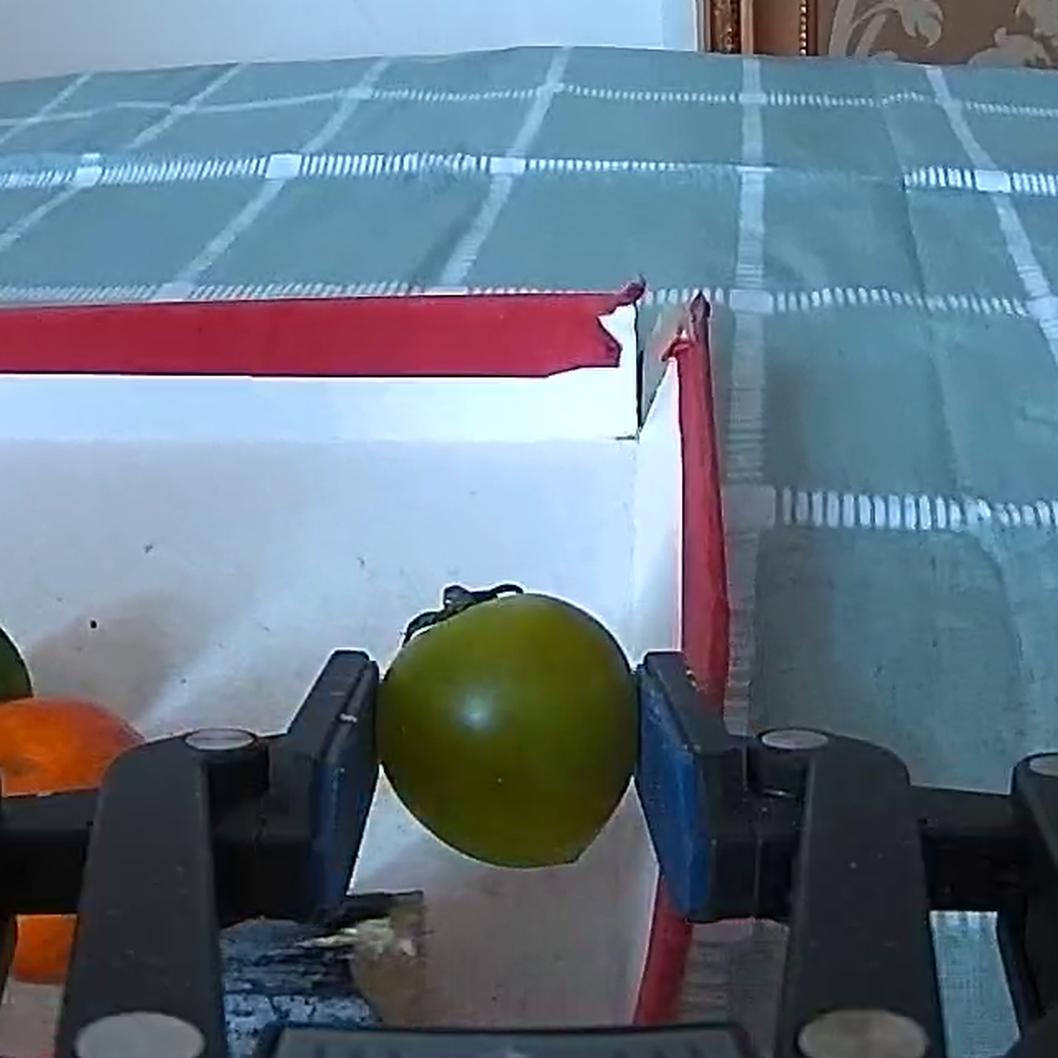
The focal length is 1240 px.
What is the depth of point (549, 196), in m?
0.430
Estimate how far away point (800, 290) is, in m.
0.350
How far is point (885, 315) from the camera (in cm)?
33.2
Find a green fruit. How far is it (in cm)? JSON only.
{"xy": [501, 699], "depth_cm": 12.5}
